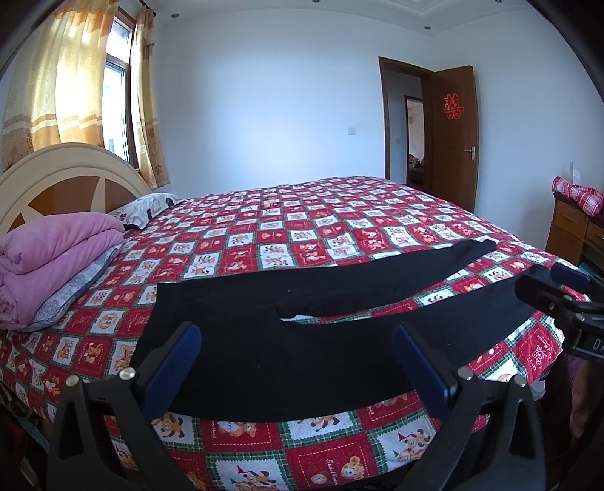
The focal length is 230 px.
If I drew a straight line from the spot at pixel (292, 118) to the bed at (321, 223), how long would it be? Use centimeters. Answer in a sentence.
The vector from the spot at pixel (292, 118) to the bed at (321, 223) has a length of 188.5 centimetres.
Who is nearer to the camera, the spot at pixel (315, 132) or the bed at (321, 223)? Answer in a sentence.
Measured from the camera, the closer of the spot at pixel (315, 132) and the bed at (321, 223) is the bed at (321, 223).
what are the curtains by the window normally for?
blocking light and giving privacy
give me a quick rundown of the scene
A bedroom with a large bed under a red patchwork-print cover, and a pair of black pants laid out flat on top. Folded bedding and a pillow sit near the headboard by a curtained window, and an open brown door is on the far side. Dark gripper parts show along the bottom and right edges.
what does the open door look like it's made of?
It looks like wood with a dark brown finish.
